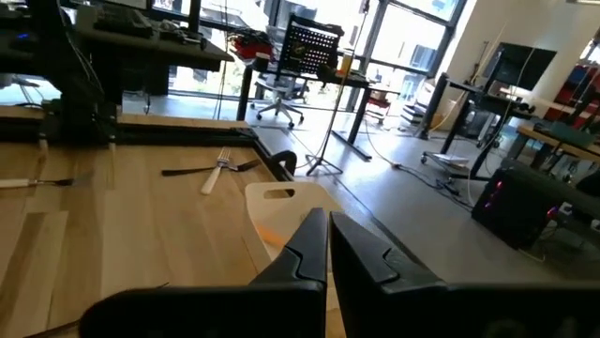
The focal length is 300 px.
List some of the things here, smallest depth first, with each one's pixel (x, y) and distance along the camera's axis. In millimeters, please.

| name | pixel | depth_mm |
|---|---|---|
| beige plastic basket | [276, 210] | 506 |
| fork with white handle | [223, 160] | 677 |
| black standing desk | [109, 51] | 900 |
| black keyboard | [113, 19] | 917 |
| office chair | [308, 46] | 2400 |
| black computer tower | [516, 207] | 2476 |
| orange object | [347, 58] | 2752 |
| black standing desk | [242, 109] | 2779 |
| black tripod stand | [319, 161] | 2898 |
| black monitor | [516, 65] | 2962 |
| black standing desk | [497, 105] | 3055 |
| office chair | [286, 89] | 3577 |
| black standing desk | [350, 140] | 3642 |
| black computer tower | [475, 121] | 4969 |

